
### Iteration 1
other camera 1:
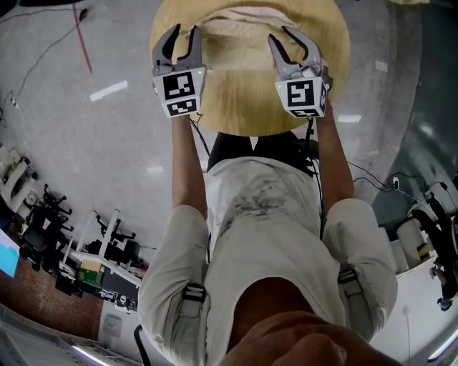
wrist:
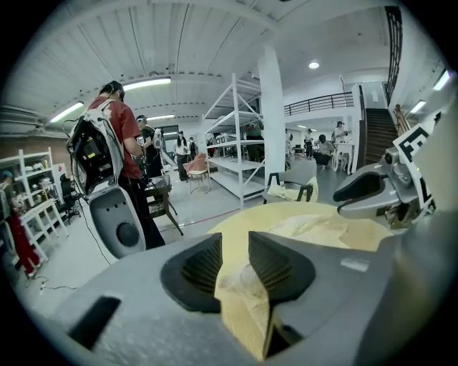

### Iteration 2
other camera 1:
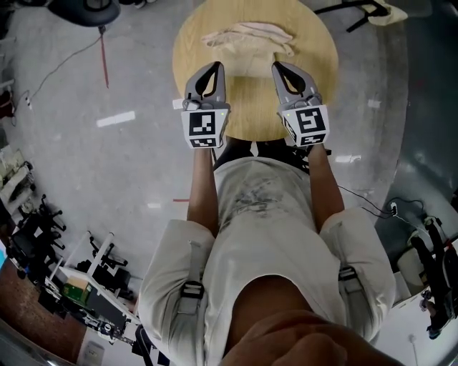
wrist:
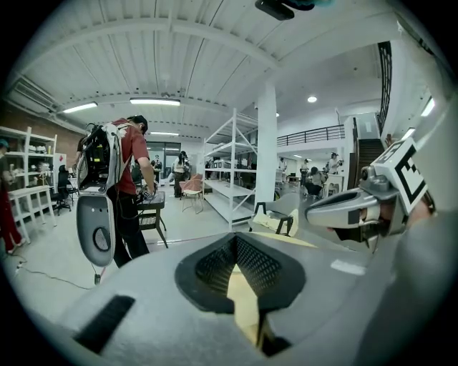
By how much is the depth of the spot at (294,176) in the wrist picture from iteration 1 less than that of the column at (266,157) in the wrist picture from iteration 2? 1.8 ft.
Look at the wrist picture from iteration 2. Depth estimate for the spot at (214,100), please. Approximately 8.2 ft.
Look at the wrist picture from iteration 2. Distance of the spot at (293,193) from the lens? Approximately 3.6 ft.
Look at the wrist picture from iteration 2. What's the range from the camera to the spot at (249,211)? Approximately 6.9 ft.
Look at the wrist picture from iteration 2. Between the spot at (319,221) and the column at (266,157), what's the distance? Approximately 5.5 ft.
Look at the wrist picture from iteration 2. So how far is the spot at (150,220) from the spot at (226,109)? Approximately 10.6 ft.
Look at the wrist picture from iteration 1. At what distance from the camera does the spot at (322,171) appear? Approximately 8.4 ft.
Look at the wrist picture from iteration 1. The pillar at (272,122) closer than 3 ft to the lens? No.
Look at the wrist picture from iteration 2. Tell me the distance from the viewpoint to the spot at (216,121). Approximately 12.4 ft.
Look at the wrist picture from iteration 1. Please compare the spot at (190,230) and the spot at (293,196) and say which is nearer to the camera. The spot at (293,196).
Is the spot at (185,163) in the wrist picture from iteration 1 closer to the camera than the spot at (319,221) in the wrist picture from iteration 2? No.
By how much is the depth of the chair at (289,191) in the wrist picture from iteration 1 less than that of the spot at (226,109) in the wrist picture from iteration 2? 6.2 ft.
